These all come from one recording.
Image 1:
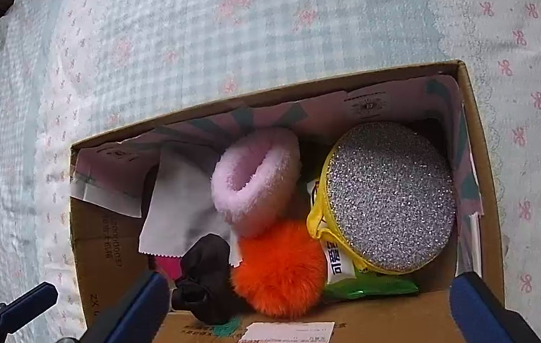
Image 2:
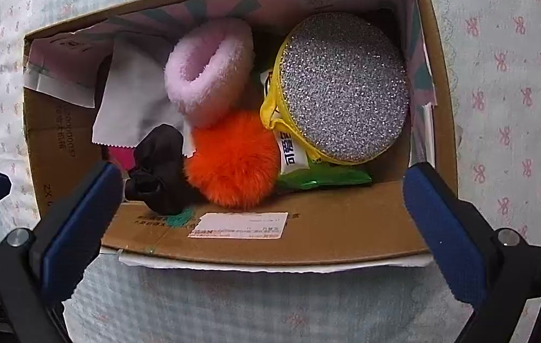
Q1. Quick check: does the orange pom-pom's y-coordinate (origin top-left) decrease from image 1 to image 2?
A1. Yes

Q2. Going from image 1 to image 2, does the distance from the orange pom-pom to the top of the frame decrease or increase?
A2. Decrease

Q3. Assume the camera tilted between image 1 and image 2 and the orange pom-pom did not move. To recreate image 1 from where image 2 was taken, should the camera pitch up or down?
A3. Up

